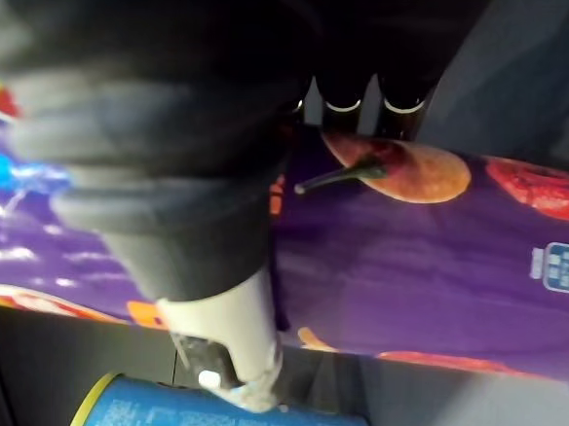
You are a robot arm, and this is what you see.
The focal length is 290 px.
[request] Give me the depth of the point at (33, 231). In cm, please. Tell me briefly.
[reply] Approximately 7.9 centimetres.
[request] Give me the depth of the purple chips can at (448, 268). In cm, please. Tell me briefly.
[reply] Approximately 7.7 centimetres.
[request] Give me the depth of the point at (294, 307). In cm, please. Tell me briefly.
[reply] Approximately 8.5 centimetres.
[request] Give me the depth of the point at (447, 250). In cm, please. Tell me briefly.
[reply] Approximately 7.8 centimetres.
[request] Give me the depth of the point at (454, 318). In cm, please. Tell me briefly.
[reply] Approximately 7.9 centimetres.
